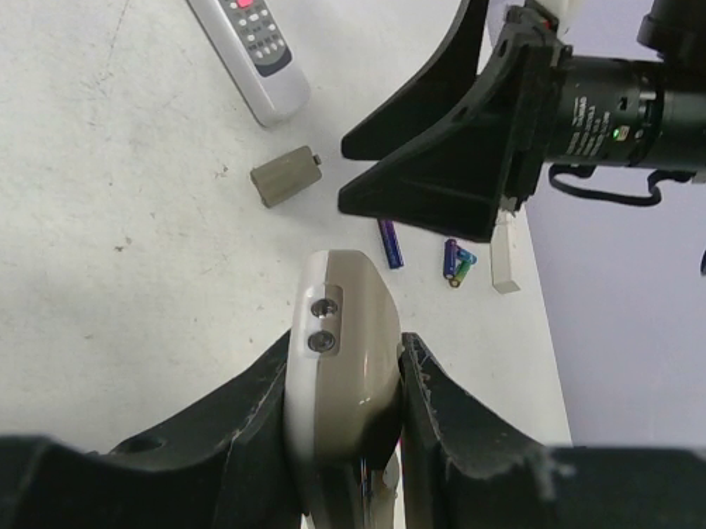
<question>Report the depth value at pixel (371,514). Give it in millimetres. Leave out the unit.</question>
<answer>117</answer>
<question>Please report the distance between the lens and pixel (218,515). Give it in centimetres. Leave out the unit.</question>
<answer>6.2</answer>
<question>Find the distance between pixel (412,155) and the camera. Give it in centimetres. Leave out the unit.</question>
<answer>26.5</answer>
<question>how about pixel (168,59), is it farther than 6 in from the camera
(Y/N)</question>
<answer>Y.</answer>
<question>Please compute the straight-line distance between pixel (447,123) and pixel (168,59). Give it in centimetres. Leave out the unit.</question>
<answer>14.7</answer>
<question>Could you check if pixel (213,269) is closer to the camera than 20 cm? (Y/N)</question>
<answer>N.</answer>
